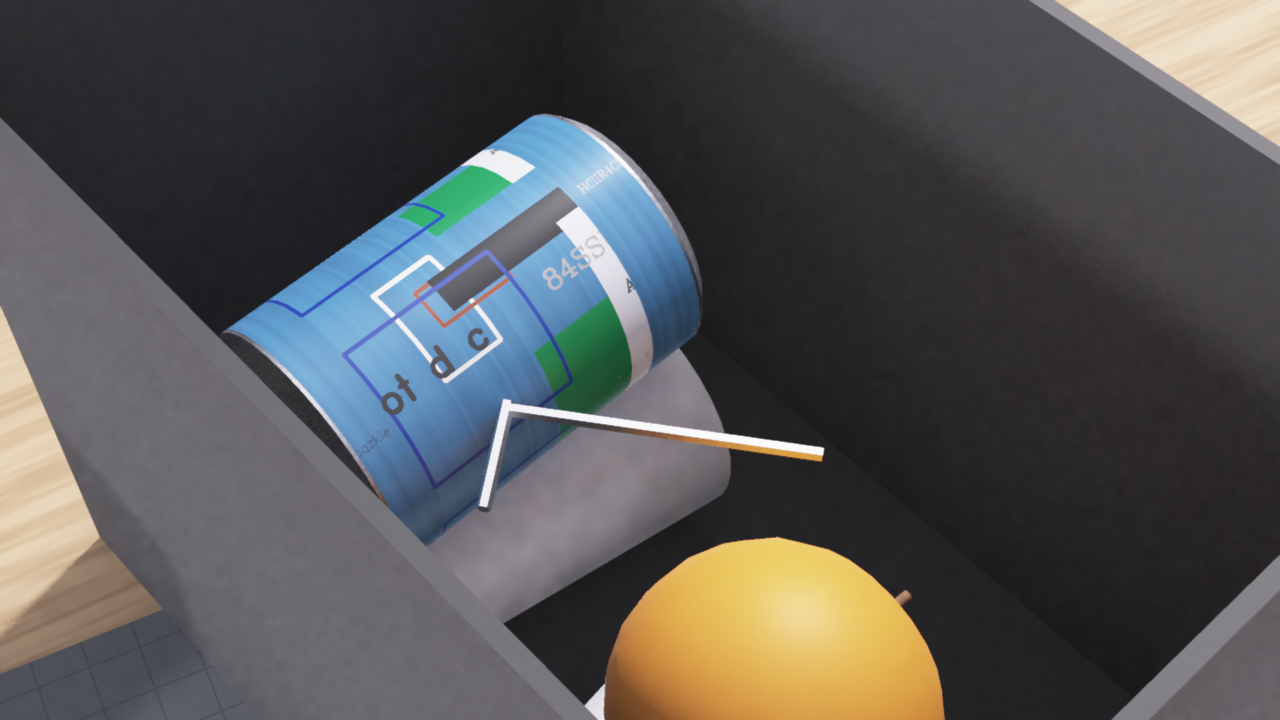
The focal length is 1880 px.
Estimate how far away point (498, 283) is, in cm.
45.8
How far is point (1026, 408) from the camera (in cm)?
51.8
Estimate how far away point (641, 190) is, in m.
0.47
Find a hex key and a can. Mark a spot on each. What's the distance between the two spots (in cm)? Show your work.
Hex key: pixel (622, 426), depth ≈ 45.1 cm
Can: pixel (480, 317), depth ≈ 45.4 cm
Offset in the image plane ≈ 4.3 cm
Depth offset = 45.4 - 45.1 = 0.3 cm
Distance = sqrt(offset in the image plane^2 + depth offset^2) = sqrt(4.3^2 + 0.3^2) = 4.3 cm
